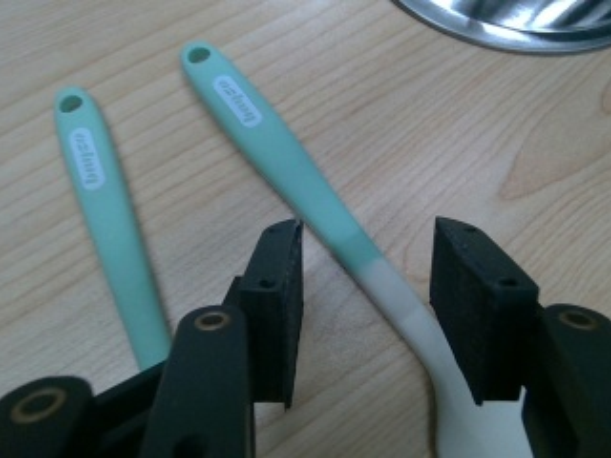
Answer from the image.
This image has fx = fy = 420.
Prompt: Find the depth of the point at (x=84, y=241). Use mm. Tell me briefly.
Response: The point at (x=84, y=241) is at a depth of 133 mm.

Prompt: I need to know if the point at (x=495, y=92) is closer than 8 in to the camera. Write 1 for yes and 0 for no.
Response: 1

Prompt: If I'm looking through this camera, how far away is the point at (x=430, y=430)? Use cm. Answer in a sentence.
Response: Along the camera's viewing axis, the point at (x=430, y=430) is 11.0 cm out.

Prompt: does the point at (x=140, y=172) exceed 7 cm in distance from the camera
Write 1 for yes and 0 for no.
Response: 1

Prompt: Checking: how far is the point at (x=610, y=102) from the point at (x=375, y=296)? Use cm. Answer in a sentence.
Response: The point at (x=610, y=102) and the point at (x=375, y=296) are 11.6 cm apart.

